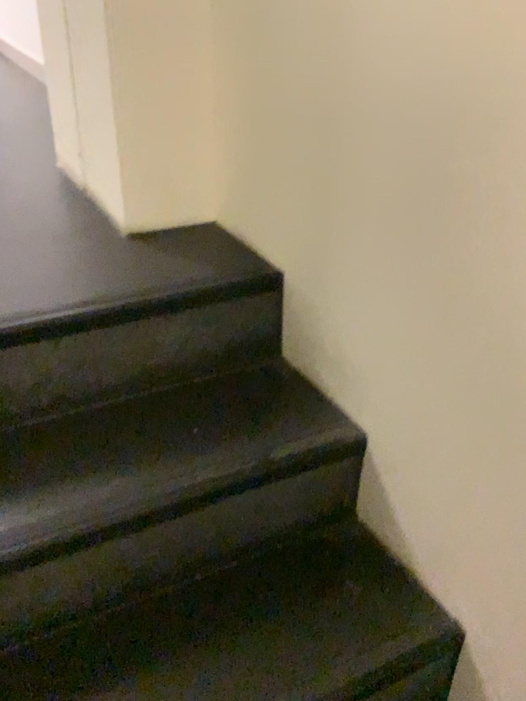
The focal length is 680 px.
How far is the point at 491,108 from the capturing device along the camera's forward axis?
0.68 meters

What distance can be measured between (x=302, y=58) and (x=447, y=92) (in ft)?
1.03

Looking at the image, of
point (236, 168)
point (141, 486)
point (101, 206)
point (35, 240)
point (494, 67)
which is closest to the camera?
point (494, 67)

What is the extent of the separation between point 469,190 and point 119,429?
0.64 m

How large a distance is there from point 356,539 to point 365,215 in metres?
0.52

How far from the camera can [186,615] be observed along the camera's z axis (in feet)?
3.20

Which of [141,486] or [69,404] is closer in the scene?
[141,486]

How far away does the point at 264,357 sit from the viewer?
1233mm

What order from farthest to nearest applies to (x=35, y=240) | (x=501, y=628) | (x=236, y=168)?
1. (x=35, y=240)
2. (x=236, y=168)
3. (x=501, y=628)

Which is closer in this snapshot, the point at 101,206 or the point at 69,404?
the point at 69,404

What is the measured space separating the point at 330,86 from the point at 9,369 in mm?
624

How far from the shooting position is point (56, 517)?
90 cm

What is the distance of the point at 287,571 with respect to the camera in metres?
1.05

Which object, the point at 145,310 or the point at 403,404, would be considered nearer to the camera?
the point at 403,404

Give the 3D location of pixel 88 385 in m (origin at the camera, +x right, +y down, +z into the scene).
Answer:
(-0.28, 0.06, 1.10)

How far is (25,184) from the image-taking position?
165 cm

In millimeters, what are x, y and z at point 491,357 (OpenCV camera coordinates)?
(256, 8, 753)

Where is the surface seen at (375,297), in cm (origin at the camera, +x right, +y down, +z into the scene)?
(16, -7, 94)

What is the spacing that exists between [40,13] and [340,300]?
35.9 inches

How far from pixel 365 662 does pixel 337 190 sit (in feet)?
2.14

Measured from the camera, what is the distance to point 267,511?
3.42 feet

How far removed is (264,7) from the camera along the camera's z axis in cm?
103

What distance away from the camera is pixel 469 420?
2.68ft
